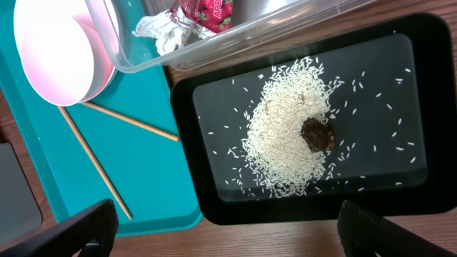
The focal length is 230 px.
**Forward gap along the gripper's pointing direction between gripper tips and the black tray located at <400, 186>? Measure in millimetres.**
About 138 mm

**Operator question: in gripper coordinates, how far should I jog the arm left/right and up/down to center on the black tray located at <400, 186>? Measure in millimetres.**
195 mm to the right, then 97 mm down

